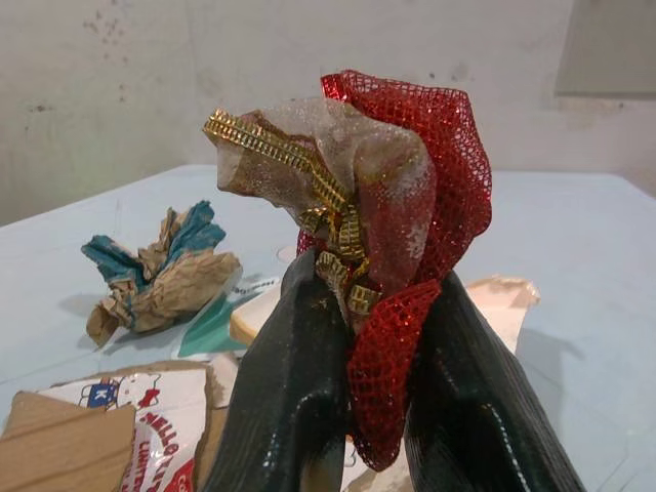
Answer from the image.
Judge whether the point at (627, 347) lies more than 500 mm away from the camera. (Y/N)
N

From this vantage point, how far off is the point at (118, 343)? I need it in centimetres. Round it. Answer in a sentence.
Along the camera's viewing axis, the point at (118, 343) is 27 cm out.

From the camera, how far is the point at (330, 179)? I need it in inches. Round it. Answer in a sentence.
The z-distance from the camera to the point at (330, 179) is 3 in.

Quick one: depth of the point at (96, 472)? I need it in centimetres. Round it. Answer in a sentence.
From the viewpoint of this photo, the point at (96, 472) is 17 cm away.

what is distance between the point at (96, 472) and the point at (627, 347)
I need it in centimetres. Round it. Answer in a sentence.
The point at (96, 472) and the point at (627, 347) sit about 30 cm from each other.

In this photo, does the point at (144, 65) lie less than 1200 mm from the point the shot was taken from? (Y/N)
Y

